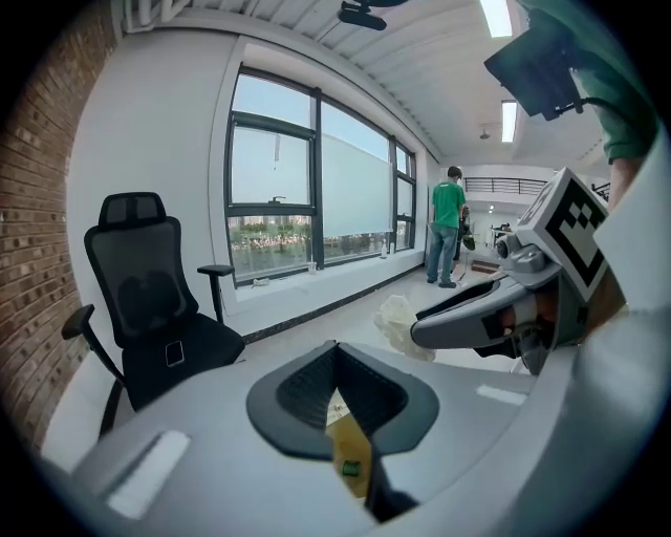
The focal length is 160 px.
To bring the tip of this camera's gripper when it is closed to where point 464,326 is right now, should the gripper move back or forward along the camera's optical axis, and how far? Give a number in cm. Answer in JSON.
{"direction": "back", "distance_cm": 2.3}

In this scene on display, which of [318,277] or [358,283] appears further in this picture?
[358,283]

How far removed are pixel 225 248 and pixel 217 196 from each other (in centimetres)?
33.3

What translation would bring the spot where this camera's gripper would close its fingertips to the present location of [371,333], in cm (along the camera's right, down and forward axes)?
(31.6, 52.1, 116.7)

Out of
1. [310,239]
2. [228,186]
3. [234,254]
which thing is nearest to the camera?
[228,186]

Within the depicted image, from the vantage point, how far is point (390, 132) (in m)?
2.192

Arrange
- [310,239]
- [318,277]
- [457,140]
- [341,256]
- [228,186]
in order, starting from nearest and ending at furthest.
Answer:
[228,186]
[318,277]
[310,239]
[341,256]
[457,140]

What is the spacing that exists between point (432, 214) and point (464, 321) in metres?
3.853

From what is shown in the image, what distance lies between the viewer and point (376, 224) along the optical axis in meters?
2.425

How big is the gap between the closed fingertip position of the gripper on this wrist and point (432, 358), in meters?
0.089

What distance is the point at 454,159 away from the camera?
299.3cm

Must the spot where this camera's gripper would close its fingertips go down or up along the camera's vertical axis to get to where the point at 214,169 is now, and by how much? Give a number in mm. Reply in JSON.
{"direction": "up", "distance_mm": 657}

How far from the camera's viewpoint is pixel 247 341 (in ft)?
3.571

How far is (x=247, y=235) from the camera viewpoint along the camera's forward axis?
1268 mm

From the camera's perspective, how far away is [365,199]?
2.137 m

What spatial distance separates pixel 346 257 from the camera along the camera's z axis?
209.5cm

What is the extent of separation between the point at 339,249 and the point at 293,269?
2.248 ft

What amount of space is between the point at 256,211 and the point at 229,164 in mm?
452

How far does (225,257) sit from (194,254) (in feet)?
0.659

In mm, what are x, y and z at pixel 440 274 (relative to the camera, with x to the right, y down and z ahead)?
(1979, 150, 2601)

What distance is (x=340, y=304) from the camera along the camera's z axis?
1707mm

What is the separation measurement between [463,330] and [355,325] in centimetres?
139.4

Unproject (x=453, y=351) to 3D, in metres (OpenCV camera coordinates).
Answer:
(0.916, 0.659, 0.954)

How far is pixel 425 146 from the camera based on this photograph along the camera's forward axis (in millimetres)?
2590

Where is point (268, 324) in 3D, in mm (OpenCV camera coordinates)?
(-530, 478, 1194)

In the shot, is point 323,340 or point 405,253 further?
point 405,253

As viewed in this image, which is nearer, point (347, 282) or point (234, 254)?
point (234, 254)
